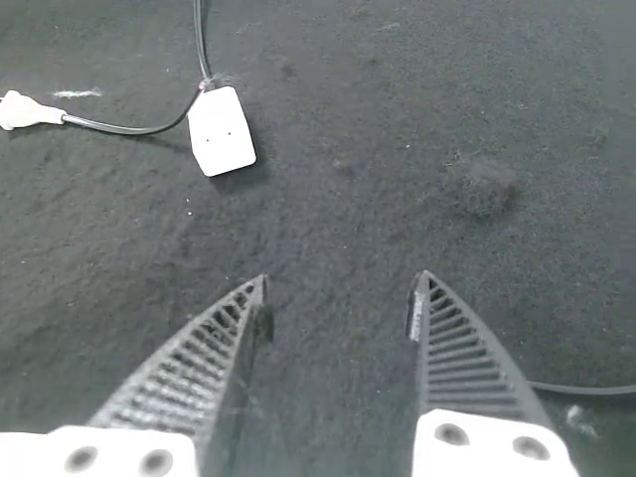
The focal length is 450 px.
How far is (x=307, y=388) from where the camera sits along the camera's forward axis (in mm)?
184

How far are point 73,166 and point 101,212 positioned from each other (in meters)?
0.043

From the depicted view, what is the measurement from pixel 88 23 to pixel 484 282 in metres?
0.332

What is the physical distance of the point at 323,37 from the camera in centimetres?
29.4

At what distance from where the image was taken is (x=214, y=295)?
210 millimetres

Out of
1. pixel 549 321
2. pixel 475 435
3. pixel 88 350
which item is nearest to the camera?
pixel 475 435

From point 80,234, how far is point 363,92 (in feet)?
0.570

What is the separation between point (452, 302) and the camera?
11.7 cm

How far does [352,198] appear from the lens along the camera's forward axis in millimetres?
227

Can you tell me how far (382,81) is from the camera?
0.265 metres

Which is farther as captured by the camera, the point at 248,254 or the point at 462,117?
the point at 462,117

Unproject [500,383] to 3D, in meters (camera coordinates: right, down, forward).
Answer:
(0.037, 0.030, 0.090)

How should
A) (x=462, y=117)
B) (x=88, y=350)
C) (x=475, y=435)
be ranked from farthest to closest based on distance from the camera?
(x=462, y=117), (x=88, y=350), (x=475, y=435)

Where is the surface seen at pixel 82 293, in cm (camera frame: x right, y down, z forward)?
(-11.1, 3.0, 22.0)

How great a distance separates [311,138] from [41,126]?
17.4cm

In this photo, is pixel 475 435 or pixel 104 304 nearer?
pixel 475 435

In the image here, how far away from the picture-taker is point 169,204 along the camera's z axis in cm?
24.0

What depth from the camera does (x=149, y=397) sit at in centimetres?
8.7

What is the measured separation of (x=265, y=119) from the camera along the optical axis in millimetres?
263

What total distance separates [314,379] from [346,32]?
219 mm

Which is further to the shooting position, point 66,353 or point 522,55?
point 522,55

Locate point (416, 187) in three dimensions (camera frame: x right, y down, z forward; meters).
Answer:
(0.052, -0.023, 0.225)

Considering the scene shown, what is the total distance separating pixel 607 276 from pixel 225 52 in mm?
253
